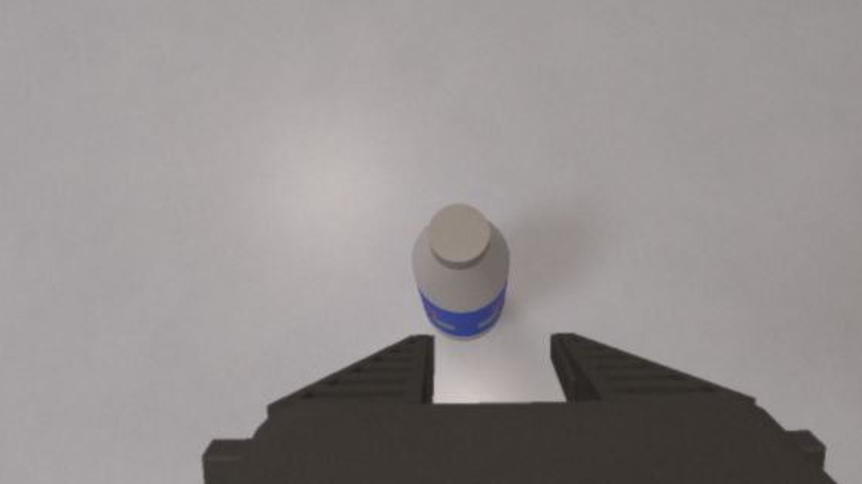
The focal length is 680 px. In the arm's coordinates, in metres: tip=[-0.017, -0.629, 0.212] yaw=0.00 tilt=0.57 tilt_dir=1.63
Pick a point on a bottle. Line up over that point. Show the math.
Bottle: at (462, 272)
Going straight down, the gripper lands at: (483, 432)
Gap right in the image ≈ -0.009 m
Gap up in the image ≈ 0.068 m
Image right, in the arm's axes = (cos(yaw), sin(yaw)) = (cos(0.00), sin(0.00)) = (1.000, 0.000)
Image up, in the arm's axes = (-sin(yaw), cos(yaw)) = (0.000, 1.000)
Move = gap right × image right + gap up × image up = -0.009 × (1.000, 0.000) + 0.068 × (0.000, 1.000) = (-0.009, 0.068) m
Target = tip + move = (-0.017, -0.629) + (-0.009, 0.068) = (-0.026, -0.561) m
Distance to move = √((-0.009)² + 0.068²) = 0.069 m
Lined up before moving (within 0.02 m)? 0.069 ≥ 0.02, so no
